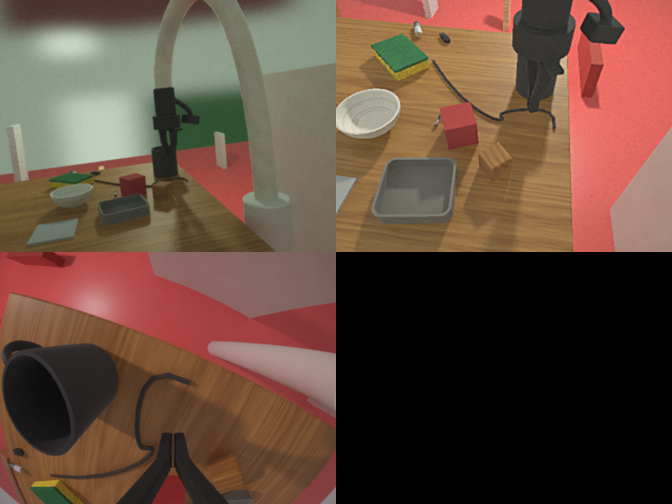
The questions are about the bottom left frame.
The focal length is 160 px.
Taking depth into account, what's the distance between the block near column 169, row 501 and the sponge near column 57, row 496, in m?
~0.21 m
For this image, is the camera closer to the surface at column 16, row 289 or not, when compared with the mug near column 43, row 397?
No
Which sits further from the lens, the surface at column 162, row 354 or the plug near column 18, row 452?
The plug near column 18, row 452
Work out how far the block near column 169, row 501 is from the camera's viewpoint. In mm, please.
~141 mm
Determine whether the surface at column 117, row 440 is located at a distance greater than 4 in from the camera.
Yes
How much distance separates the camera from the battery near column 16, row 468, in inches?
~8 in
